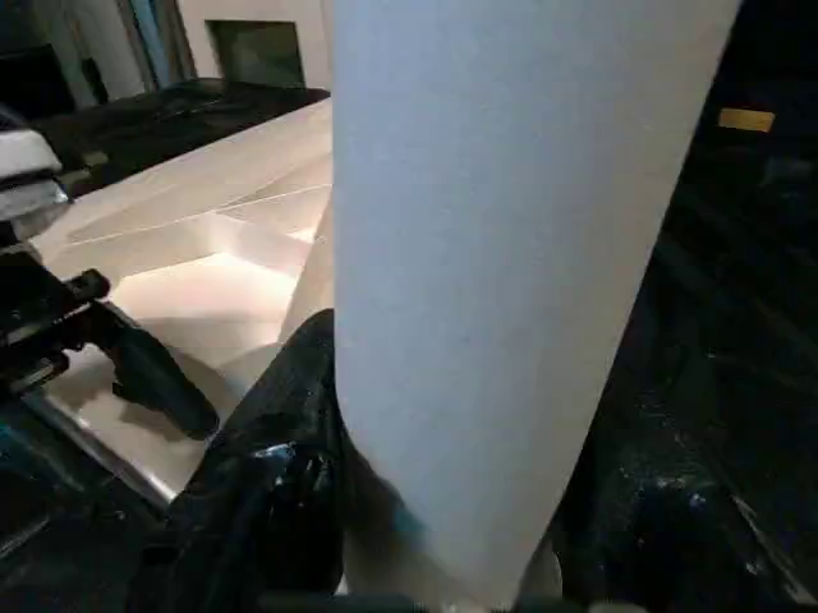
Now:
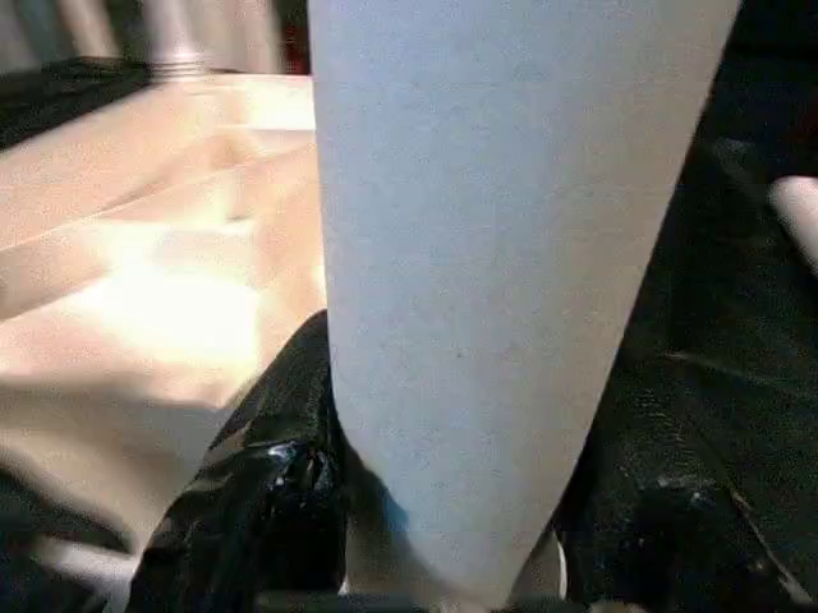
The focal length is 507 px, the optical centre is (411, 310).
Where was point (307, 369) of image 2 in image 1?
on the gripper
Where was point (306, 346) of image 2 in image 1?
on the gripper
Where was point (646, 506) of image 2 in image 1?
on the gripper
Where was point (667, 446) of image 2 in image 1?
on the gripper
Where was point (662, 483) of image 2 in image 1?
on the gripper
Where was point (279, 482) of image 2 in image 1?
on the gripper
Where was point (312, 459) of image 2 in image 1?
on the gripper
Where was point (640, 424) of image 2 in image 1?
on the gripper
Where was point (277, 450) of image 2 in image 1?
on the gripper
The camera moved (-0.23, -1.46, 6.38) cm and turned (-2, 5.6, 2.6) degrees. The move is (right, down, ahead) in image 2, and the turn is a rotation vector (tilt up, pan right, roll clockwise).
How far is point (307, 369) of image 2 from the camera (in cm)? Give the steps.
Match in image 1: it moves with the camera, so can't triangulate
Estimated depth ~ 8.1 cm
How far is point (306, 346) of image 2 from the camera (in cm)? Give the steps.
Match in image 1: it moves with the camera, so can't triangulate
Estimated depth ~ 8.6 cm
